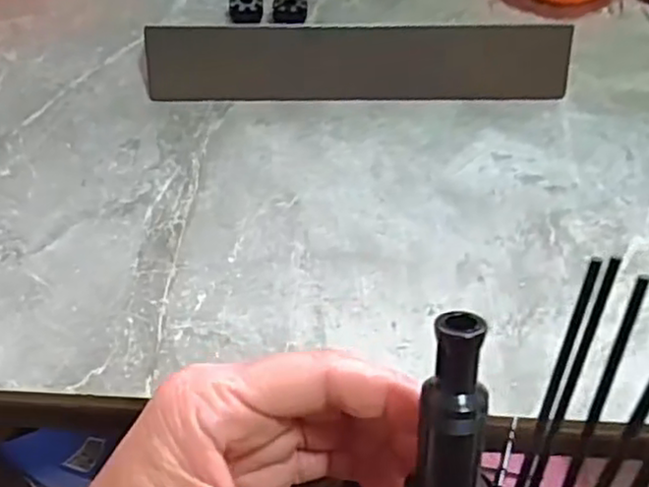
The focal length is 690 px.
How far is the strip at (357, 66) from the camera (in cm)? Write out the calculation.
Edge pixels: (145, 61), (570, 61)
Real size ≈ 22.2 cm
Apparent size = 570 − 145 = 425 px
Distance from the camera = focal length × real size ÷ apparent size = 690 × 22.2 ÷ 425 = 36.0 cm
